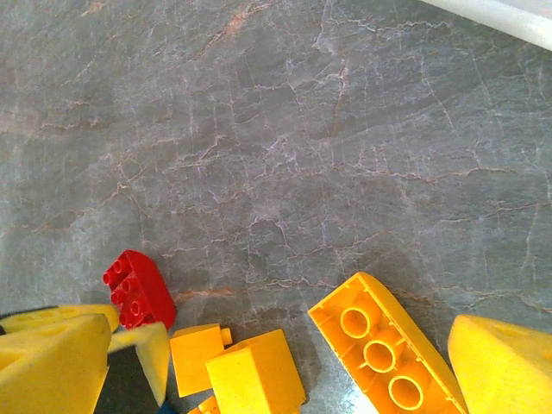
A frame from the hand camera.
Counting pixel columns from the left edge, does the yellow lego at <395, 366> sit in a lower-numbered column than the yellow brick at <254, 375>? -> no
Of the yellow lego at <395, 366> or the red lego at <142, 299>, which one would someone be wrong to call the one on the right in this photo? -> the red lego
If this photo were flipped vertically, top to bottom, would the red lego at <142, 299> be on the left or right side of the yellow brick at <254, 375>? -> left
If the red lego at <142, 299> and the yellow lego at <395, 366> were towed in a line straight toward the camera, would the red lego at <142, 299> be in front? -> no
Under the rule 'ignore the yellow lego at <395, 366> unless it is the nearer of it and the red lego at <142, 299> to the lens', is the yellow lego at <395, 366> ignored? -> no
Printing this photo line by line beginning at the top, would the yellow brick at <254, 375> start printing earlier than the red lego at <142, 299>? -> no
